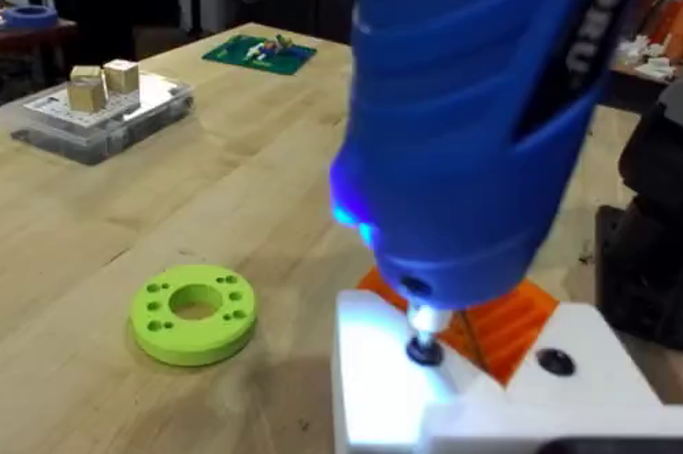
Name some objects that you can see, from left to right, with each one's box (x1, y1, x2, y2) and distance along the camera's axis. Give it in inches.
blue tape roll: [3, 5, 57, 29], 48.3 in
small wooden cube: [67, 78, 107, 113], 21.6 in
small wooden cube: [70, 66, 101, 81], 22.5 in
small wooden cube: [103, 59, 140, 94], 23.8 in
green plastic ring: [130, 265, 256, 365], 13.2 in
orange plastic part: [649, 0, 683, 44], 64.8 in

